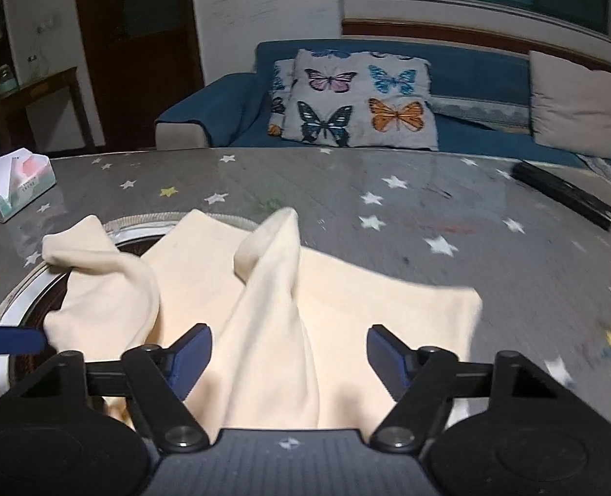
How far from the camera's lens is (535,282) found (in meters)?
0.268

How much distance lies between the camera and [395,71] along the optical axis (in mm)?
1347

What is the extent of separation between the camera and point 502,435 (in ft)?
0.168

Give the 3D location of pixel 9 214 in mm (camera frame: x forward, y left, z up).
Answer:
(405, 441, 48)

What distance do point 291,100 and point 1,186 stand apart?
3.894 ft

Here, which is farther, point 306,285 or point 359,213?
point 359,213

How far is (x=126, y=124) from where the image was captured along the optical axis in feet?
7.401

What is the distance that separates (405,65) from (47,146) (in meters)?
2.667

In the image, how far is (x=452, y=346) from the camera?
21.2 cm

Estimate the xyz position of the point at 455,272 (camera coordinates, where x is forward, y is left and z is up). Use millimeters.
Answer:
(287, -127, -21)

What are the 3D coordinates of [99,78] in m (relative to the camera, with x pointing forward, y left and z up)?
(1.944, 1.368, 1.136)

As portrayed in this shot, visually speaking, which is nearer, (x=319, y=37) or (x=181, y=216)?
(x=181, y=216)

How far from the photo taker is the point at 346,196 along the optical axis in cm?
39.3

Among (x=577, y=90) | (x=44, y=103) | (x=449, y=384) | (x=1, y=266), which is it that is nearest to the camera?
(x=449, y=384)

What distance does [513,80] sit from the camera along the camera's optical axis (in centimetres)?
140.6

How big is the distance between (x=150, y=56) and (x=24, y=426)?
2.470 m

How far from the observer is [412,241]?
0.323m

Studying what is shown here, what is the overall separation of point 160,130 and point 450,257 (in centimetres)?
116.8

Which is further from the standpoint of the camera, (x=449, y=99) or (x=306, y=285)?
(x=449, y=99)

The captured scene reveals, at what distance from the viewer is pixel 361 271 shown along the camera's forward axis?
0.919 feet

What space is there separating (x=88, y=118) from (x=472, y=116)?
7.945ft

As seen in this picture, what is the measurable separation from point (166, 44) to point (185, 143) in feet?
4.027

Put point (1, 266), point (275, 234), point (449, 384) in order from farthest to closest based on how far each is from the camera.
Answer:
1. point (1, 266)
2. point (275, 234)
3. point (449, 384)
